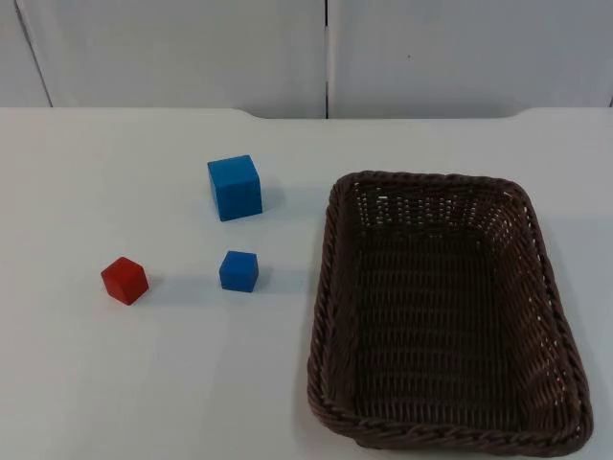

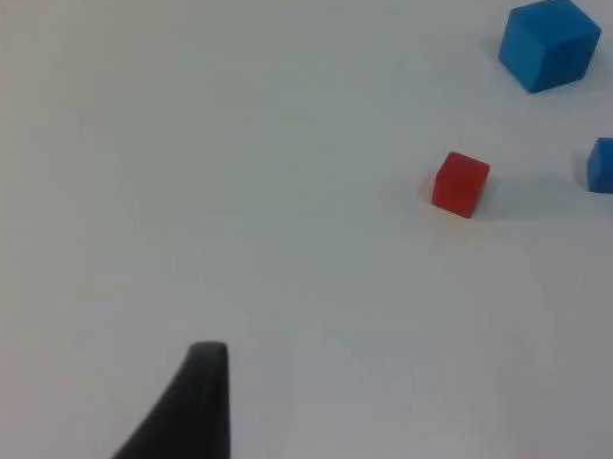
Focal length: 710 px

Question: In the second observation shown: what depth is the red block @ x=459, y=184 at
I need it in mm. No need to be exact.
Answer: 475 millimetres.

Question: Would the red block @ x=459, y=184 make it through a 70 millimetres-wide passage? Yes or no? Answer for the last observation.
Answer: Yes.

